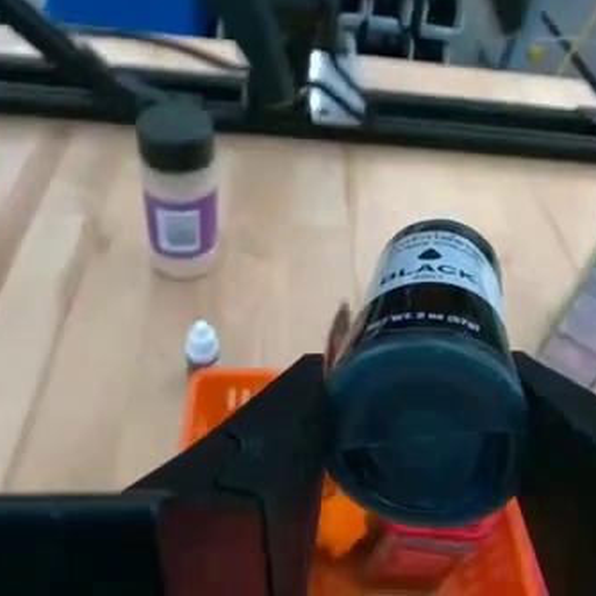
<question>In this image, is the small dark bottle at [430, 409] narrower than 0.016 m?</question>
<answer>Nope.</answer>
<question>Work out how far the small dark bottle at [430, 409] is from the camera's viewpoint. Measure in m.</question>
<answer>That's 0.089 m.</answer>
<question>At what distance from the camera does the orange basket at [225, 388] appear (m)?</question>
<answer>Estimated at 0.292 m.</answer>
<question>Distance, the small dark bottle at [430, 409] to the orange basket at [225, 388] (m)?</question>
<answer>The distance is about 0.221 m.</answer>
